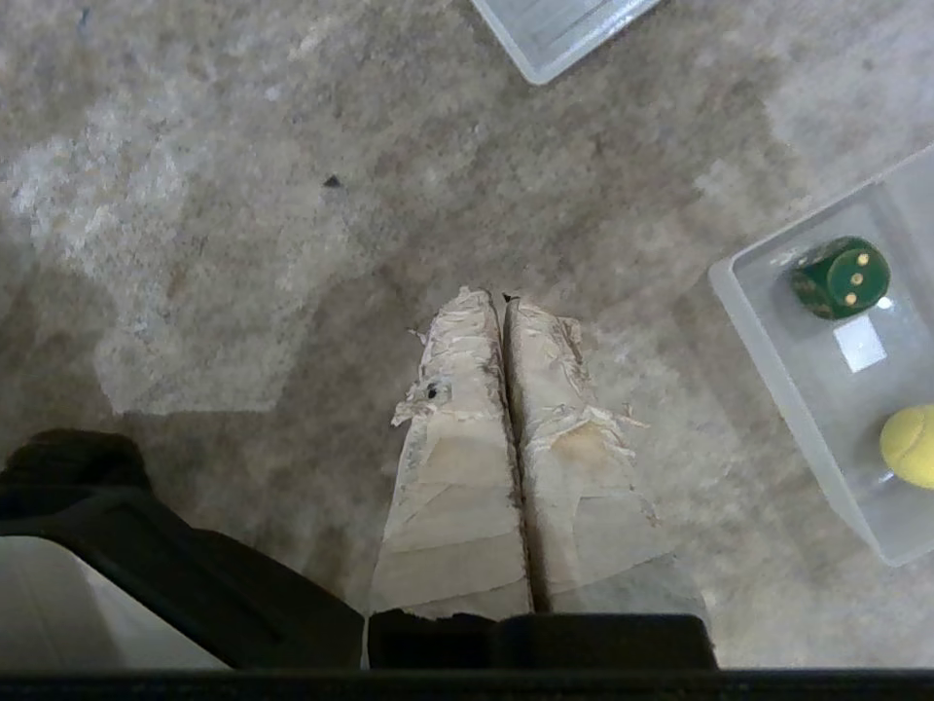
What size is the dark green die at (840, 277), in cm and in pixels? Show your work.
True span ≈ 5.7 cm
Opposite edges: (824, 244), (858, 313)
Span in pixels = √((858 - 824)² + (313 - 244)²) = 77 px
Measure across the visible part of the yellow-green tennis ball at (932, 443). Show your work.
True span ≈ 6.5 cm
Opposite edges: (932, 405), (932, 489)
Span in pixels = 489 - 405 = 84 px
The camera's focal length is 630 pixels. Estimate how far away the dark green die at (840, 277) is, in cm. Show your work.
Distance = focal length × true span / span in pixels = 630 × 5.7 / 77 = 46.6 cm
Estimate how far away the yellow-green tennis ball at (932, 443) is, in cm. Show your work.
Distance = focal length × true span / span in pixels = 630 × 6.5 / 84 = 48.8 cm
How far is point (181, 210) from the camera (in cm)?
53.3
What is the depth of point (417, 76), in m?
0.504
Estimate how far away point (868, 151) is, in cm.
48.5
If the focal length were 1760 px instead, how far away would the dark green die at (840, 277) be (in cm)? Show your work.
Distance = focal length × true span / span in pixels = 1760 × 5.7 / 77 = 130.3 cm
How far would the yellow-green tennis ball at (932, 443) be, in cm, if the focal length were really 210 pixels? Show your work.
Distance = focal length × true span / span in pixels = 210 × 6.5 / 84 = 16.2 cm
